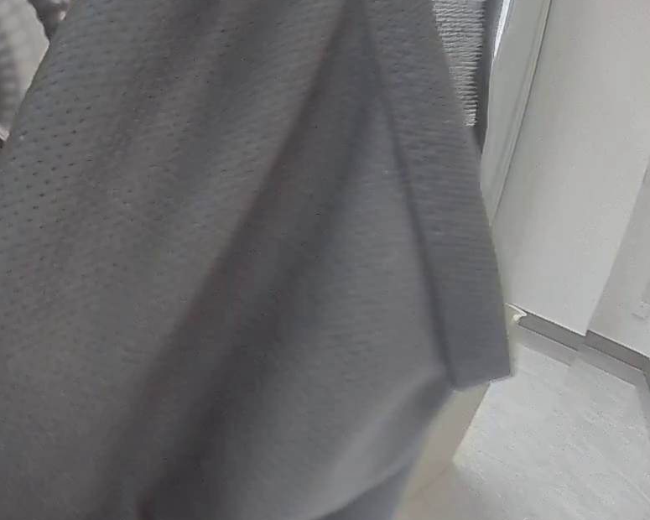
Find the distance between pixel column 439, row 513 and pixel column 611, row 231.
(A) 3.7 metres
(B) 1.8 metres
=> (B) 1.8 metres
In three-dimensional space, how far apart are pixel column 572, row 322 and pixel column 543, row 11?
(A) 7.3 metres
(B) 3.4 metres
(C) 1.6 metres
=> (C) 1.6 metres
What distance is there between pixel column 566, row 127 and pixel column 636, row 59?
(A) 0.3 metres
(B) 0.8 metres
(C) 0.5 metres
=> (C) 0.5 metres
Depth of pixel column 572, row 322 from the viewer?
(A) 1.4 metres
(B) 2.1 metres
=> (B) 2.1 metres
